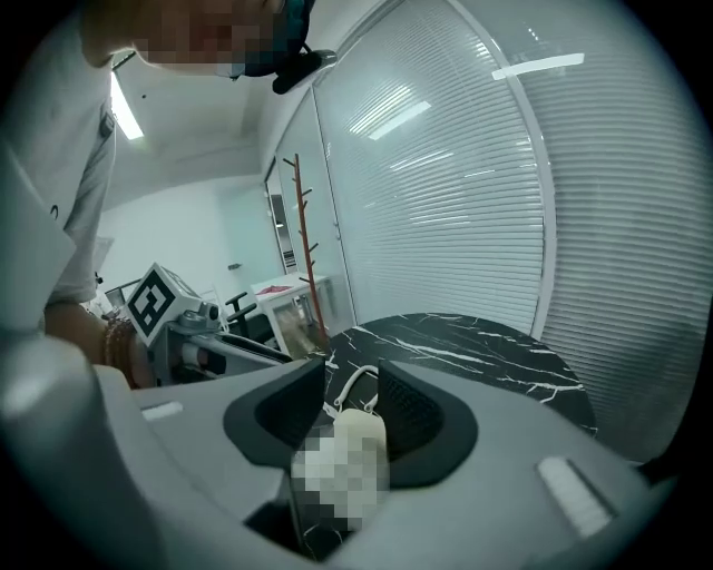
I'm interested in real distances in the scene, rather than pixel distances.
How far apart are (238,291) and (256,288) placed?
1399mm

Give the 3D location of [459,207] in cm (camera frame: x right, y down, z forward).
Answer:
(40.1, -28.6, 56.1)

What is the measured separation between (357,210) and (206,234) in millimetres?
2800

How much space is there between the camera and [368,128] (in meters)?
0.735

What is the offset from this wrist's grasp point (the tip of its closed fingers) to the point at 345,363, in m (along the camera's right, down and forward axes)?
(-0.025, 0.212, 0.403)

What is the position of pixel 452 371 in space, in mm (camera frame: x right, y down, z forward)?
(264, 246, 390)

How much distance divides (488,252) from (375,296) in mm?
705

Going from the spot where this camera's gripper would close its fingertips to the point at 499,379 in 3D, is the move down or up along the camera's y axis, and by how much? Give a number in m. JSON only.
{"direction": "down", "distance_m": 0.194}

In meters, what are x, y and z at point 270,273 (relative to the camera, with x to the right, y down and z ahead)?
(-1.566, -0.147, 2.880)

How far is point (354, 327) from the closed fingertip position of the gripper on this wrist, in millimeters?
632

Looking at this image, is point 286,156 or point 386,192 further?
point 286,156

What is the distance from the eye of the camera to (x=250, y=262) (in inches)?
104.95

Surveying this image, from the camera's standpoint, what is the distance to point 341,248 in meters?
1.243

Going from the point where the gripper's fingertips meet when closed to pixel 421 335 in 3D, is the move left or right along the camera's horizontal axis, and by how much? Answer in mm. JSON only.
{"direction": "right", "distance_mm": 246}

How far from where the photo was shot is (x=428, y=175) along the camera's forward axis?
609mm

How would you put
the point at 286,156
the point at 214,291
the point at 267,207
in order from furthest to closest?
the point at 267,207 → the point at 214,291 → the point at 286,156

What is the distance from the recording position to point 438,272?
70.7cm

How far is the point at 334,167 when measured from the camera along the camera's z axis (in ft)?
3.407

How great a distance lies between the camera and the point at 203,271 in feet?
7.408

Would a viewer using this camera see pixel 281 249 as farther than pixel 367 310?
Yes

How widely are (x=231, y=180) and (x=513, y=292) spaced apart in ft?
12.327

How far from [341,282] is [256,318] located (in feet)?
3.532

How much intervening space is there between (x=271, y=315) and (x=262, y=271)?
1.830 metres

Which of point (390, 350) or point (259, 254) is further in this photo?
point (259, 254)

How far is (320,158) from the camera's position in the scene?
1.119 meters

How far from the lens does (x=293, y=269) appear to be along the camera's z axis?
3.237 m

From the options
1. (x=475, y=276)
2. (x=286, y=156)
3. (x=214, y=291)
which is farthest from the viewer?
(x=214, y=291)
